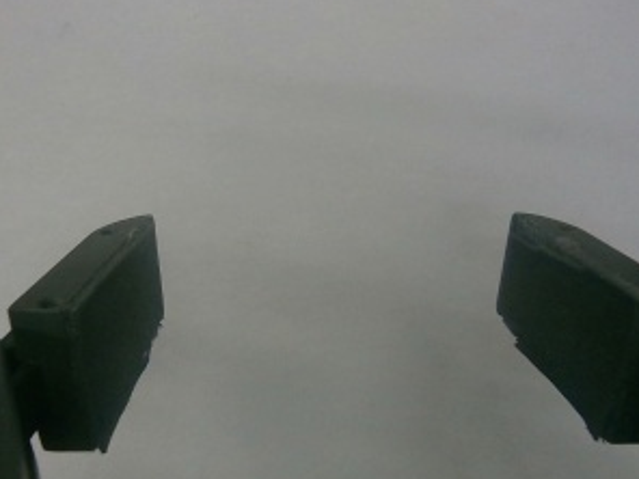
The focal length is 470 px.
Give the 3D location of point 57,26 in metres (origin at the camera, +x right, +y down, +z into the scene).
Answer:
(-0.101, -0.082, 0.175)

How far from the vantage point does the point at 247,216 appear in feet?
0.469

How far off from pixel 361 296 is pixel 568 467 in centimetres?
6.5

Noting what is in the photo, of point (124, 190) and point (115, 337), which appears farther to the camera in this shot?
point (124, 190)

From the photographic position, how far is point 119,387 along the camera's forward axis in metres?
0.077

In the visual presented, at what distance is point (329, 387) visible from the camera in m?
0.123

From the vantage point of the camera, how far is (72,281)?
0.230 feet

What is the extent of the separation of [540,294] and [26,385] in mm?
87

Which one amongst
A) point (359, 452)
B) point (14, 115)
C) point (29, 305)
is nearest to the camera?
point (29, 305)

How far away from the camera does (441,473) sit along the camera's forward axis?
4.52 inches

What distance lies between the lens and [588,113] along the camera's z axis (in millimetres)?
160

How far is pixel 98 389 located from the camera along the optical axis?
70mm

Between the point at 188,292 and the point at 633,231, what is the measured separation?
0.431 feet

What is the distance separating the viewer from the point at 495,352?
12.7 cm

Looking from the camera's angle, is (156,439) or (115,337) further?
(156,439)

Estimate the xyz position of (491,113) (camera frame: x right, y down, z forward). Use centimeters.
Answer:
(5.7, -4.2, 15.9)

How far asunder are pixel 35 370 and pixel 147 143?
10.4 cm

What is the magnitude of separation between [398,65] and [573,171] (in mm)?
68

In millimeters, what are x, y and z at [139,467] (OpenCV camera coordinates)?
(-45, 57, 114)

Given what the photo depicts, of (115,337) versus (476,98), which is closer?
(115,337)

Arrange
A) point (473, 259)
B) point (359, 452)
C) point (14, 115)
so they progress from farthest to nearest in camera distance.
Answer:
point (14, 115), point (473, 259), point (359, 452)

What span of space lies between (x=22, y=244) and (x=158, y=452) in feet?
0.249

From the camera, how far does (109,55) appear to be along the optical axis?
0.169m
